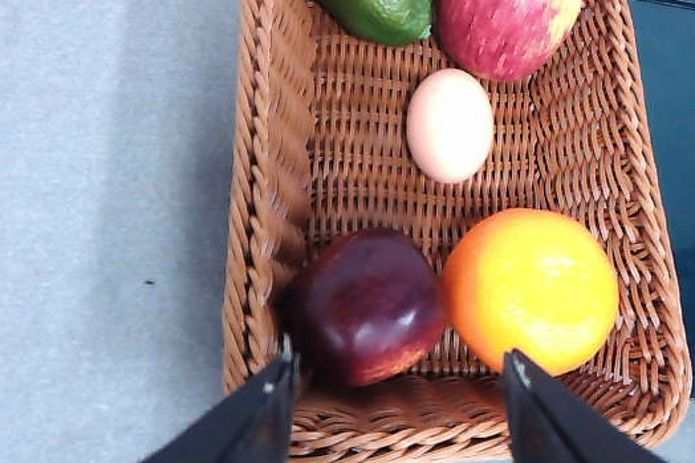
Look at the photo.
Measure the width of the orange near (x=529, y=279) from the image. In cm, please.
7.2
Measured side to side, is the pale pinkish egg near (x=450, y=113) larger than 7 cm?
No.
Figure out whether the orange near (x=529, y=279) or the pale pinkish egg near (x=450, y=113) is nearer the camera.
orange
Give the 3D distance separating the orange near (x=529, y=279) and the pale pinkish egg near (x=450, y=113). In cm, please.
9.2
